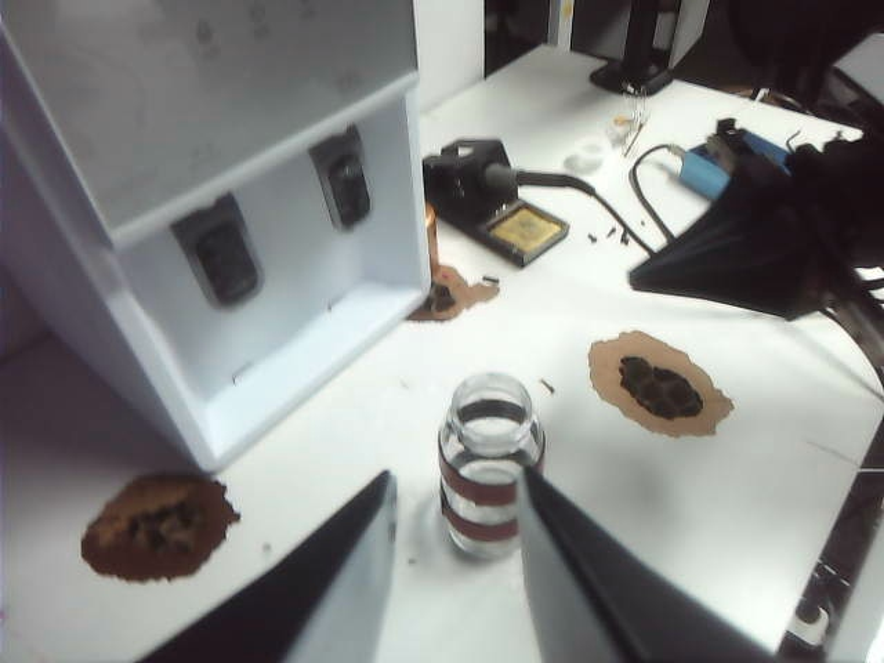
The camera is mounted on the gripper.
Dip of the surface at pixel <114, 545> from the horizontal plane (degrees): 0
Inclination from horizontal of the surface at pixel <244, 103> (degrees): 87
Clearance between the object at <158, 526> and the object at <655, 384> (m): 0.278
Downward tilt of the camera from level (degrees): 47
